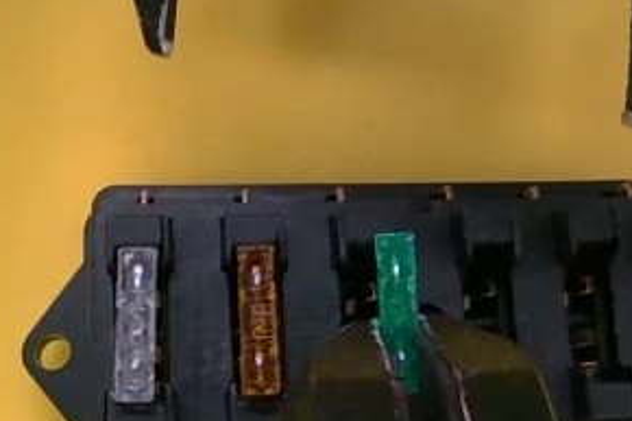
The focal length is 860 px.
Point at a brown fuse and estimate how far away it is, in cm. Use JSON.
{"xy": [256, 323], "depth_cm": 11.5}
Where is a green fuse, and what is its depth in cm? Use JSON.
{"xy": [393, 304], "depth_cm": 10.3}
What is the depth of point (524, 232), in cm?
12.5
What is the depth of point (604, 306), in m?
0.13
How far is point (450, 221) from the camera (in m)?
0.12
